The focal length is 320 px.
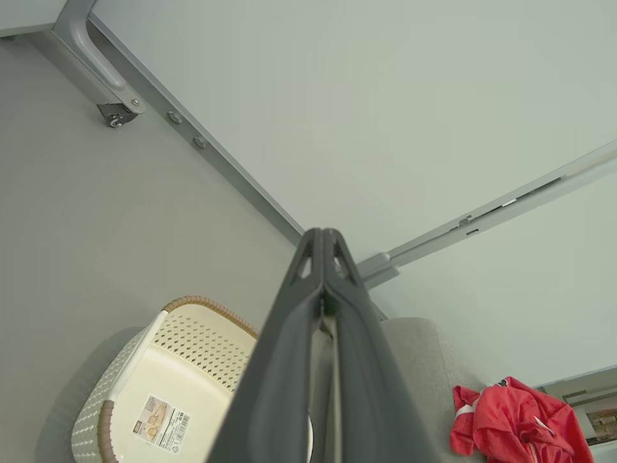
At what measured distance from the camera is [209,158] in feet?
2.848

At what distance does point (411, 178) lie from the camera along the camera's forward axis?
802mm

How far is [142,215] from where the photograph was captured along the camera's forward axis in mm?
625

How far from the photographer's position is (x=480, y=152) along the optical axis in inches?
29.14

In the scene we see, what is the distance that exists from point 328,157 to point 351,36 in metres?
0.269

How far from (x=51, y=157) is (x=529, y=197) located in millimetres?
1051

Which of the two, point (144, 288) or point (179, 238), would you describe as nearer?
point (144, 288)

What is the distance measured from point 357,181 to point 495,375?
107.6 cm

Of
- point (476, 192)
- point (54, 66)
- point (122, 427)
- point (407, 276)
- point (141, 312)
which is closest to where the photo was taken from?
point (122, 427)

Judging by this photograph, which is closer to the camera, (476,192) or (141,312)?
(141,312)

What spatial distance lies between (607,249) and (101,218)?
1.263 meters

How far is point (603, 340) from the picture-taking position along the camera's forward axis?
1.102 meters

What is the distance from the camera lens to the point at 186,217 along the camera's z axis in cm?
71.1

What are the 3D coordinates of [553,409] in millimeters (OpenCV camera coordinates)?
(452, 331, 565)

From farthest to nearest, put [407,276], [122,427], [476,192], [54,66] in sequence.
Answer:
[407,276] → [476,192] → [54,66] → [122,427]

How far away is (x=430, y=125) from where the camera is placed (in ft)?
2.343

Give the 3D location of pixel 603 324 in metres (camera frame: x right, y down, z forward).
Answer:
(1.026, 0.324, 1.050)

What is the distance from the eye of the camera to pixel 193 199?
75.4cm

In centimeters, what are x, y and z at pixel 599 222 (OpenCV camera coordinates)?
(78.8, -2.3, 81.5)

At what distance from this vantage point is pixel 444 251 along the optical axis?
3.059 feet

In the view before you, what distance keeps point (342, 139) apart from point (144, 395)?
0.640 m

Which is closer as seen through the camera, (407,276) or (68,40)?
(68,40)

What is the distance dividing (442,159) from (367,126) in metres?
0.204
